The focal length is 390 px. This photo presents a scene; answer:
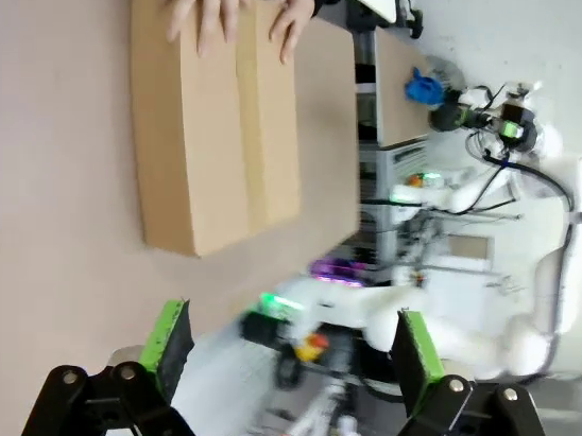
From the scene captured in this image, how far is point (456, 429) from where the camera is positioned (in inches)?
3.65

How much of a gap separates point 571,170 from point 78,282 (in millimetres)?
883

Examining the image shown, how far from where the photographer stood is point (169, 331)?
0.12 m

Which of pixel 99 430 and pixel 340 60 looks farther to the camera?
pixel 340 60

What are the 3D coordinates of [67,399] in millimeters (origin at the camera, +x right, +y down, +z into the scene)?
(-58, 47, 80)

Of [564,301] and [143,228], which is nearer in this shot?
[143,228]

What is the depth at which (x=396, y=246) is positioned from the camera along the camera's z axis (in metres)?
1.99

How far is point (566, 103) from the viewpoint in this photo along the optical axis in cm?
235.4

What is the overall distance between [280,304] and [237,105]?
0.63m

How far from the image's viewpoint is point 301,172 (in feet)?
2.79

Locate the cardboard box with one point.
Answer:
(216, 127)

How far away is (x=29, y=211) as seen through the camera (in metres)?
0.36

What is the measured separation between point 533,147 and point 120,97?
2.395 ft

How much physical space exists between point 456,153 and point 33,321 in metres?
2.91

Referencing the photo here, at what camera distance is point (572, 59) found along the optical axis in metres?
2.22

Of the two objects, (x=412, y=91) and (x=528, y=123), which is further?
(x=412, y=91)

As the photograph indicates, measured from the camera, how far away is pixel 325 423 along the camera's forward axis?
115.4cm

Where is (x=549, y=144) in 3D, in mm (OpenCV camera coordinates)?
(551, -155, 681)
